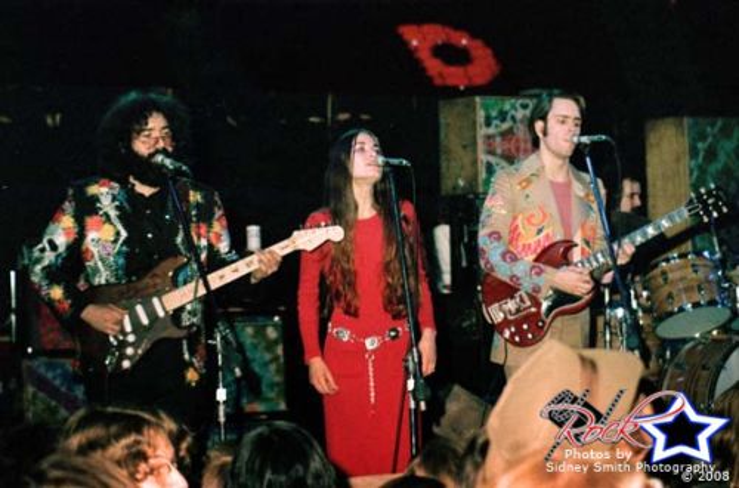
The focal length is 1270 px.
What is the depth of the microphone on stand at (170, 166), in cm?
575.8
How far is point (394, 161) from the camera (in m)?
6.031
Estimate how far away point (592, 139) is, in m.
6.336
